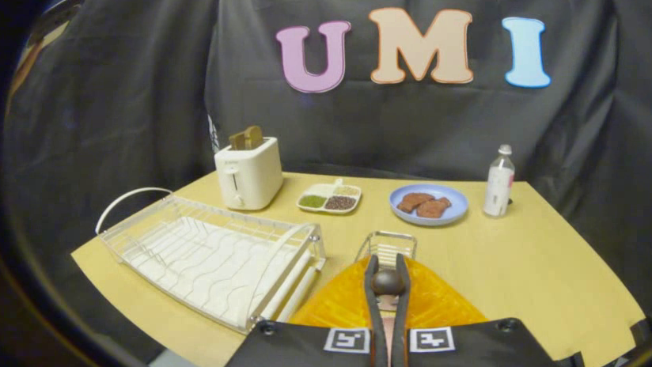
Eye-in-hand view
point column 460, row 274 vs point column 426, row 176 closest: point column 460, row 274
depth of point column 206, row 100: 43.3 in
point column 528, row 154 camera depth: 27.5 in
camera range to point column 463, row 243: 18.5 in
